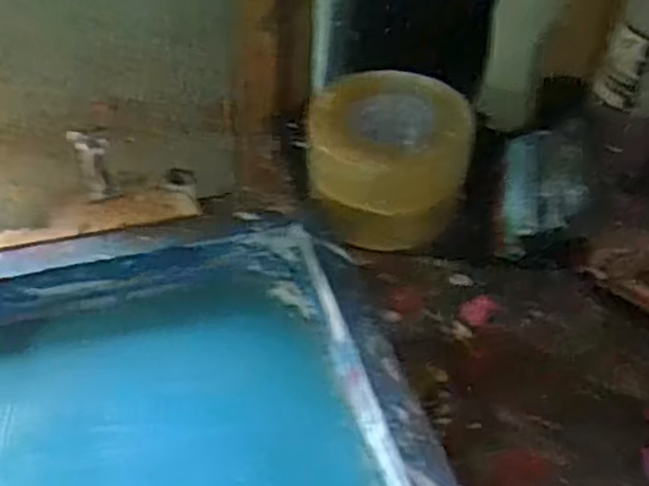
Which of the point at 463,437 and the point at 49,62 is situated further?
the point at 49,62

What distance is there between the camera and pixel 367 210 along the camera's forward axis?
628 mm

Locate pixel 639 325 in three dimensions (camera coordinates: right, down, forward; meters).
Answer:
(0.257, 0.067, 0.602)

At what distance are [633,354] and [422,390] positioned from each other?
0.565 ft

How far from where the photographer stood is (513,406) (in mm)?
549

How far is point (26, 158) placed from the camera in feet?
2.542

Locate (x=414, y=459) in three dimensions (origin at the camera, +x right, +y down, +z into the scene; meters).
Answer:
(0.057, 0.136, 0.466)

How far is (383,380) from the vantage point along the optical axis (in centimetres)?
50.9

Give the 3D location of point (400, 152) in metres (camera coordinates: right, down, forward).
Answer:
(0.064, -0.076, 0.625)

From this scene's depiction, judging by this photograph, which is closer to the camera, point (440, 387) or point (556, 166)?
point (440, 387)

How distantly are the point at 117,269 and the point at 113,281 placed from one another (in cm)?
1.2

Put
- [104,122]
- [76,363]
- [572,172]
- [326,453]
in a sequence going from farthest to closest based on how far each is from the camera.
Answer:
[104,122]
[572,172]
[76,363]
[326,453]

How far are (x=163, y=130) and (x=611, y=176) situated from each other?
448mm

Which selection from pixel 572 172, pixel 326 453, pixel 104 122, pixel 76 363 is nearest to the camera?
pixel 326 453

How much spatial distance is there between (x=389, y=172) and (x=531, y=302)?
0.538ft

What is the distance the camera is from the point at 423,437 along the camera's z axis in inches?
18.85

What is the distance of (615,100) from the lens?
685 mm

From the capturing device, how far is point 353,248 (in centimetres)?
65.1

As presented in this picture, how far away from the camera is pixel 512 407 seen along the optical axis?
54.9 cm

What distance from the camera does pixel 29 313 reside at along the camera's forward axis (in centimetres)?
60.4

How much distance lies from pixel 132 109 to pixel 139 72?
1.50 inches

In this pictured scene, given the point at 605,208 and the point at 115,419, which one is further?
the point at 605,208

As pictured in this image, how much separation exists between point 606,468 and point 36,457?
38.9 cm
